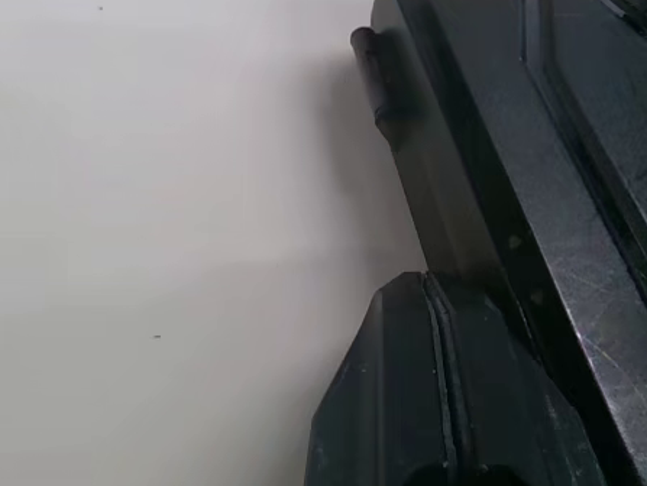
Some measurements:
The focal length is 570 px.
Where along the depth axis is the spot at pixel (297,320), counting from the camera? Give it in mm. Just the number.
100

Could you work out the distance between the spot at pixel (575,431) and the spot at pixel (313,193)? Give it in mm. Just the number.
71

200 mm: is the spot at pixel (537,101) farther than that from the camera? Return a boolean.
false

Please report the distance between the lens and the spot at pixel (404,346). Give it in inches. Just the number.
2.6

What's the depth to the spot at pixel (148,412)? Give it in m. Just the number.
0.089

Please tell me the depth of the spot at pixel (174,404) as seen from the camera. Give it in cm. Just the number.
9.0

